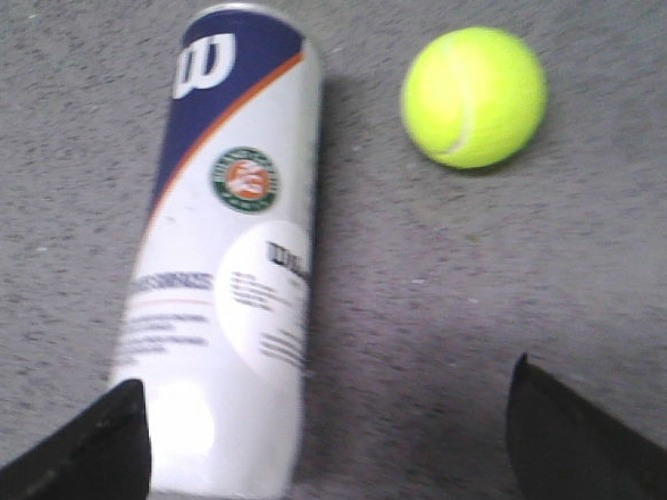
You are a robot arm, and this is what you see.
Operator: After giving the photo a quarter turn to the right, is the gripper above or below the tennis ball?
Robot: above
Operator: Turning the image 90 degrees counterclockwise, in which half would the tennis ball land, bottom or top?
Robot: top
